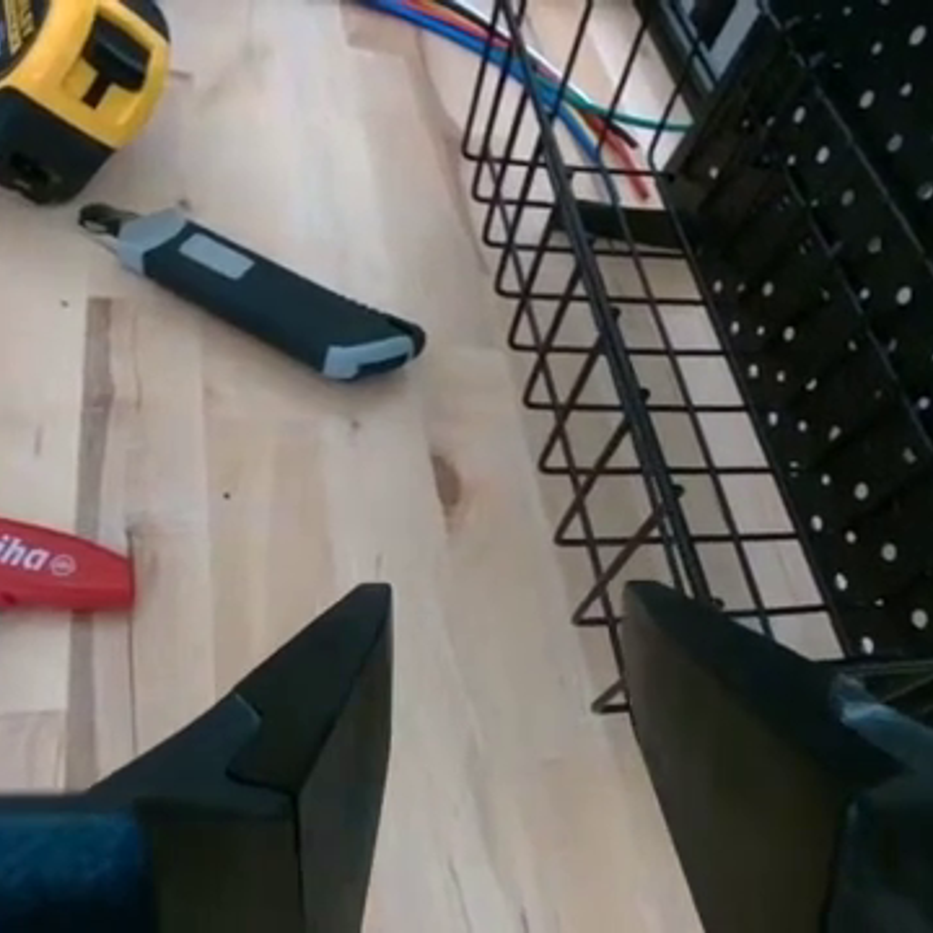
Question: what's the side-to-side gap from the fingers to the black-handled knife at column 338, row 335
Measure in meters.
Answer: Roughly 0.045 m left.

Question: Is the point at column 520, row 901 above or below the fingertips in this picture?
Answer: The point at column 520, row 901 appears below the fingertips in the picture.

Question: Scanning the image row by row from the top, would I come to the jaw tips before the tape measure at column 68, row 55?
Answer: No.

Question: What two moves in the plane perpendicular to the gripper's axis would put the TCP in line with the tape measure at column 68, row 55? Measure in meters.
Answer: It's 0.142 m left and 0.091 m up.

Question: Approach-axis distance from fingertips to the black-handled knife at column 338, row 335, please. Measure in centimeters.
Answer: The black-handled knife at column 338, row 335: 23.2 cm.

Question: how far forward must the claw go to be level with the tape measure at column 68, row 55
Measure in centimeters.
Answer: I'd say 24.5 cm.

